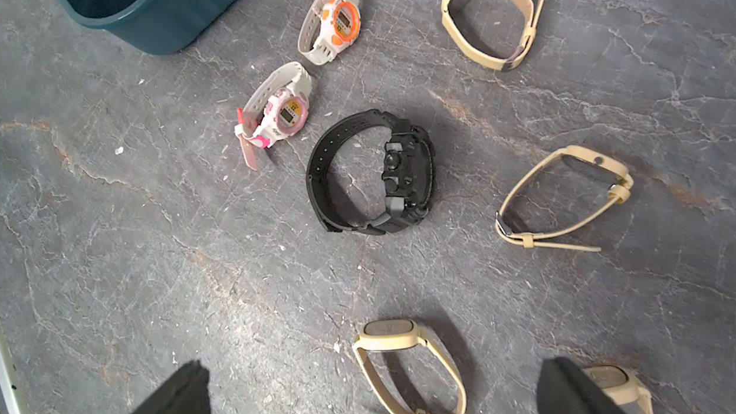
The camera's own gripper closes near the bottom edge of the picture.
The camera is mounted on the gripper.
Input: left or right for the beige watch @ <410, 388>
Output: Easy: right.
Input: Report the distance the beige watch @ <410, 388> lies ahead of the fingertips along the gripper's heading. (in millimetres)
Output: 94 mm from the fingertips.
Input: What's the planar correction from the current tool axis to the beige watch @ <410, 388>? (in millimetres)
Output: Move 22 mm to the right and 127 mm down.
